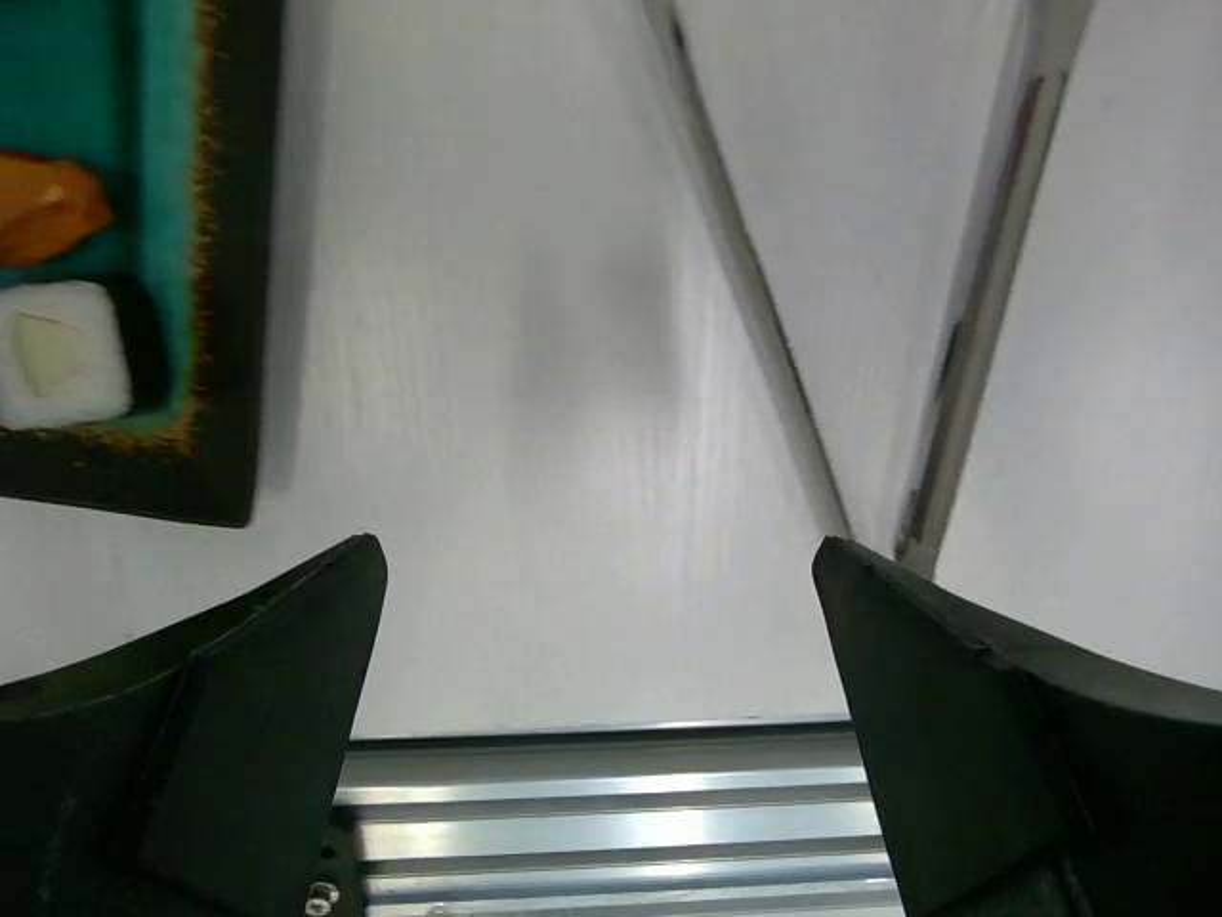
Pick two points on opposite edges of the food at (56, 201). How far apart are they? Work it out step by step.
True size ~ 2.6 cm
Edges: (56, 161), (56, 255)
Size in the image = 255 - 161 = 94 px
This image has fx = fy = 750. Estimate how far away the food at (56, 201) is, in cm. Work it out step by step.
Depth = focal length * true size / size in the image = 750 * 2.6 / 94 = 20.7 cm
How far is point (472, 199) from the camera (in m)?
0.23
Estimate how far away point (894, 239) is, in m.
0.25
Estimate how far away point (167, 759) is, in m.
0.08
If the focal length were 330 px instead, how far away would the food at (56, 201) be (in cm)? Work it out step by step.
Depth = focal length * true size / size in the image = 330 * 2.6 / 94 = 9.1 cm
